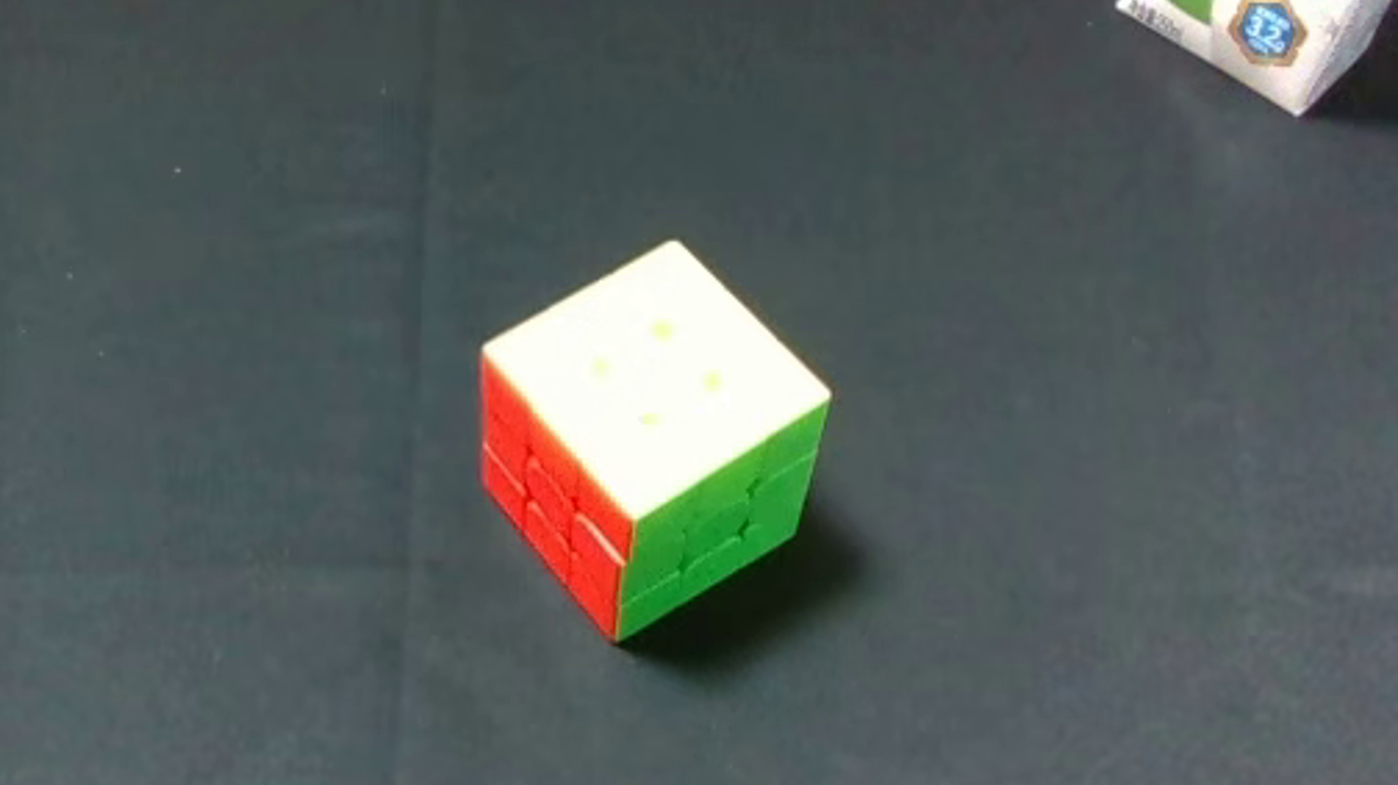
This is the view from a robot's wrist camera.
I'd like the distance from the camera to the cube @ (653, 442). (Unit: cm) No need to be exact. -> The camera is 36 centimetres from the cube @ (653, 442).
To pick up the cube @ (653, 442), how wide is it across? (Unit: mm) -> I'd say 77 millimetres.
